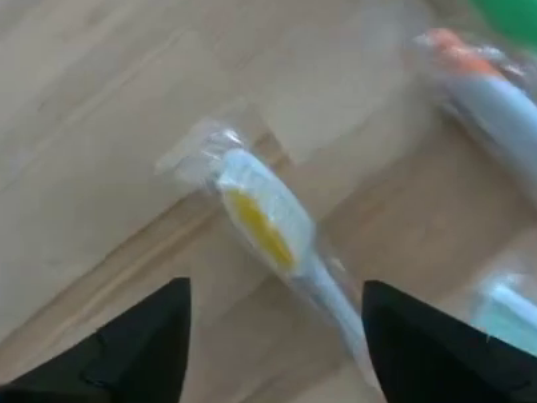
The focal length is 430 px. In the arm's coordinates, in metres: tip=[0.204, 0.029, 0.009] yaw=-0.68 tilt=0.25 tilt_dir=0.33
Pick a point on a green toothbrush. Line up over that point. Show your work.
Green toothbrush: at (521, 14)
Spot straight below the gripper: (270, 296)
Offset right in the picture ≈ 0.058 m
Offset up in the picture ≈ 0.070 m
Picture right, in the arm's axes = (cos(yaw), sin(yaw)) = (cos(-0.68), sin(-0.68)) = (0.778, -0.629)
Picture up, in the arm's axes = (-sin(yaw), cos(yaw)) = (0.629, 0.778)
Move = offset right × picture right + offset up × picture up = 0.058 × (0.778, -0.629) + 0.070 × (0.629, 0.778) = (0.089, 0.018) m
New position = tip + move = (0.204, 0.029) + (0.089, 0.018) = (0.293, 0.047) m
Length of the move = √(0.089² + 0.018²) = 0.091 m
Lined up before the move (within 0.02 m)? 0.091 ≥ 0.02, so no
